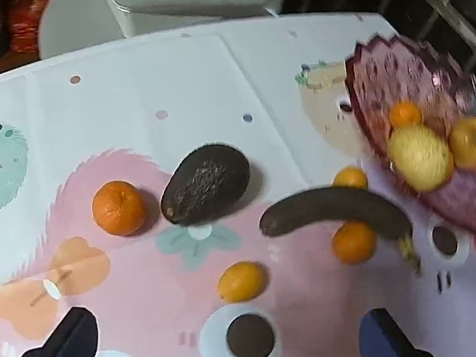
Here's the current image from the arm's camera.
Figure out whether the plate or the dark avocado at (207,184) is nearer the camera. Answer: dark avocado
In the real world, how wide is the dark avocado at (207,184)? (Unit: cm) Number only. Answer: 5.5
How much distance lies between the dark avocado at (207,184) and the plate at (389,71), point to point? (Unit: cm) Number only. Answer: 28.9
